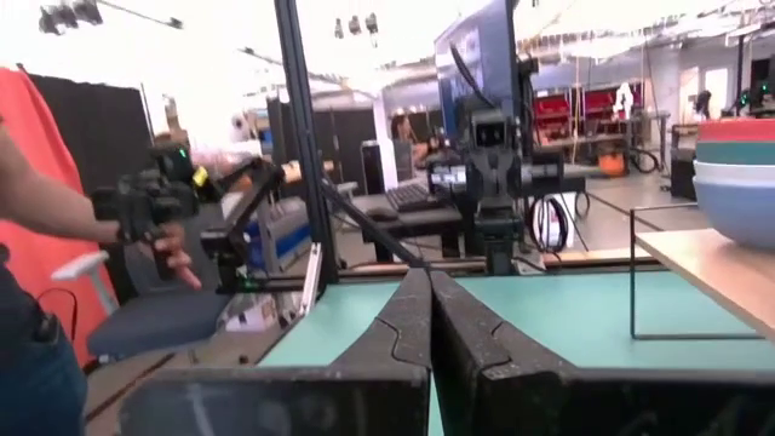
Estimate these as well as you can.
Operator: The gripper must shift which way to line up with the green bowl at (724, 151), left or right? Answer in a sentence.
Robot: From the hand's current position, the green bowl is to the right.
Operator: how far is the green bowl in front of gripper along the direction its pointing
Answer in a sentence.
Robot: The gripper's remaining advance to be level with the green bowl is 29 cm.
